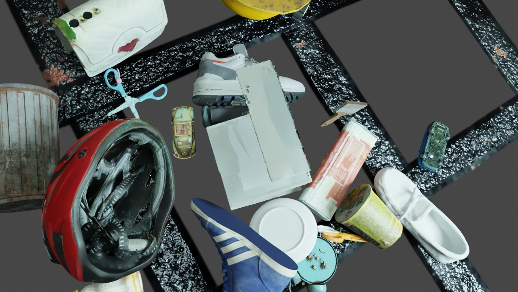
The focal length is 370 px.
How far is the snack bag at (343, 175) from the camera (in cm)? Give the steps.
Edge pixels: (365, 127), (312, 211)
Actual span across the line of sight ≈ 21.4 cm
Apparent span = √((365 - 312)² + (211 - 127)²) = 99 px
Distance = focal length × actual span / apparent span = 370 × 21.4 / 99 = 80.0 cm
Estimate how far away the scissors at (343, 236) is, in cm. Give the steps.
Edge pixels: (317, 227), (368, 242)
Actual span across the line of sight ≈ 10.8 cm
Apparent span = √((368 - 317)² + (242 - 227)²) = 53 px
Distance = focal length × actual span / apparent span = 370 × 10.8 / 53 = 75.4 cm
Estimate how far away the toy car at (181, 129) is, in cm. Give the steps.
Edge pixels: (182, 106), (184, 159)
Actual span across the line of sight ≈ 10.6 cm
Apparent span = √((184 - 182)² + (159 - 106)²) = 53 px
Distance = focal length × actual span / apparent span = 370 × 10.6 / 53 = 74.0 cm
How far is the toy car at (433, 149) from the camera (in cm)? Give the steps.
Edge pixels: (440, 122), (427, 170)
Actual span across the line of sight ≈ 11.4 cm
Apparent span = √((440 - 427)² + (170 - 122)²) = 50 px
Distance = focal length × actual span / apparent span = 370 × 11.4 / 50 = 84.4 cm
